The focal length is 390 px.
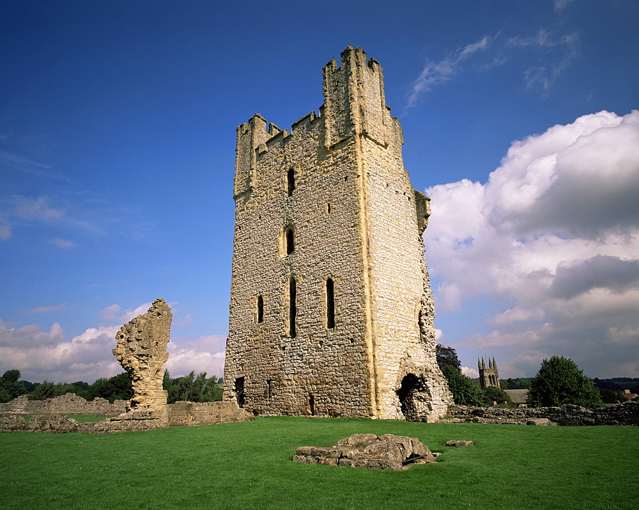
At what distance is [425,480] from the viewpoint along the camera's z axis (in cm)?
568

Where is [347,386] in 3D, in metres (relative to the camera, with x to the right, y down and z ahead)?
(1.01, 4.77, 14.20)

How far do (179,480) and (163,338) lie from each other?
859 centimetres

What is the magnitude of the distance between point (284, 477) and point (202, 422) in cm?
859

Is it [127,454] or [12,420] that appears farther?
[12,420]

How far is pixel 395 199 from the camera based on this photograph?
57.8ft

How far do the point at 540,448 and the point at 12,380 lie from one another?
93.7 m

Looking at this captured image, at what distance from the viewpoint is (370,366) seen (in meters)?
13.8

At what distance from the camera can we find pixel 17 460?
7.36 m

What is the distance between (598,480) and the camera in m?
5.45

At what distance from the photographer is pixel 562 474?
5836 mm

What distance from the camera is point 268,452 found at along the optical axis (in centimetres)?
804

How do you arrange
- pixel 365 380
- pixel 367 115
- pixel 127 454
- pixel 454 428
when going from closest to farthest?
1. pixel 127 454
2. pixel 454 428
3. pixel 365 380
4. pixel 367 115

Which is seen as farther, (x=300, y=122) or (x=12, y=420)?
(x=300, y=122)

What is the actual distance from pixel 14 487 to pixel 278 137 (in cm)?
1805

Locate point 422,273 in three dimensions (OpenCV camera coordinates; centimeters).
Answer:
(478, 86, 1825)

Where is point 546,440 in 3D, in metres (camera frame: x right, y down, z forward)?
(5.07, 4.14, 8.76)

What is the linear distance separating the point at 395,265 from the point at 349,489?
11796 mm

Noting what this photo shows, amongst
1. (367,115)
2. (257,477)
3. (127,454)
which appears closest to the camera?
(257,477)

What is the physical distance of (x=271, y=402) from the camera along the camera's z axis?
16797 millimetres

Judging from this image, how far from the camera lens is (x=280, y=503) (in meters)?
4.81

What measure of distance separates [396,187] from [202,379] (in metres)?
26.9

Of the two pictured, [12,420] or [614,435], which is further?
[12,420]
